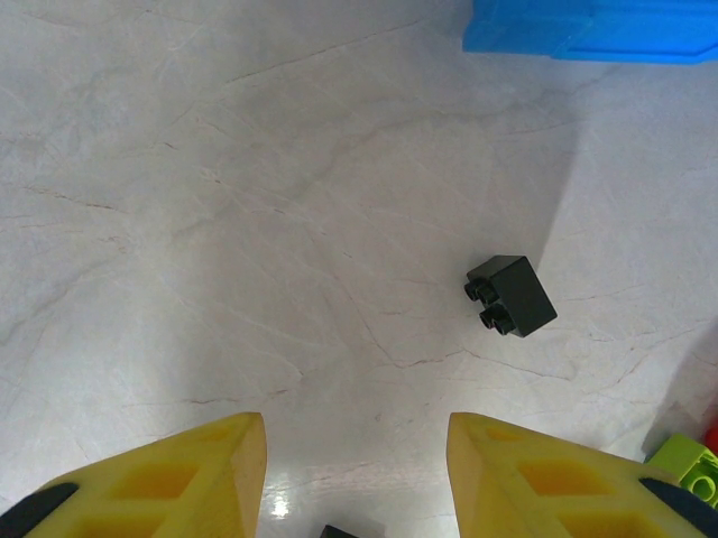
left/right distance from the fingertips to the small black lego near (505, 283)
Answer in m. Return JSON. Use signs: + is right.
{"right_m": 0.066}
left/right distance from the fingertips to the green lego near (681, 456)
Answer in m. Return JSON. Count right as positive.
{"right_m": 0.165}
What's the along-axis gap between the gripper tips and the small black lego near (505, 283)? Answer in m. Return JSON.
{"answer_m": 0.102}
Teleop question: on the wrist feed, do I drive up or down to aim at the green lego near (681, 456)? Return JSON.
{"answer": "down"}
Given the gripper's current pointing direction, how far ahead of the fingertips is the green lego near (681, 456)? Answer in m. Return JSON.
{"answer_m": 0.088}
